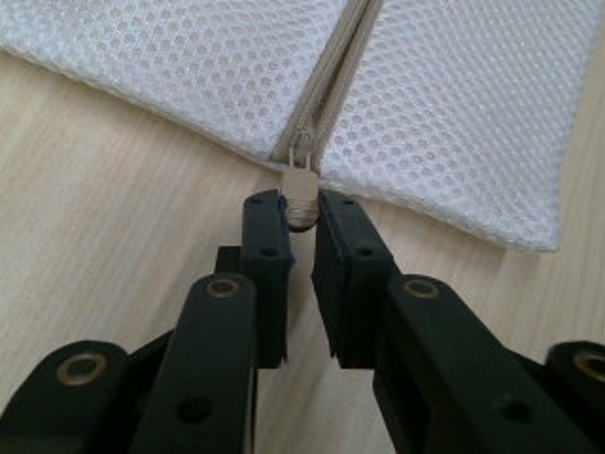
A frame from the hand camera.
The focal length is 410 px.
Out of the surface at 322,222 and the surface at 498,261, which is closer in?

The surface at 322,222

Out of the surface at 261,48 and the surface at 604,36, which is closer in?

The surface at 261,48

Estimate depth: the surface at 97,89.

13 cm

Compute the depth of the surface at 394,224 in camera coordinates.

13 cm

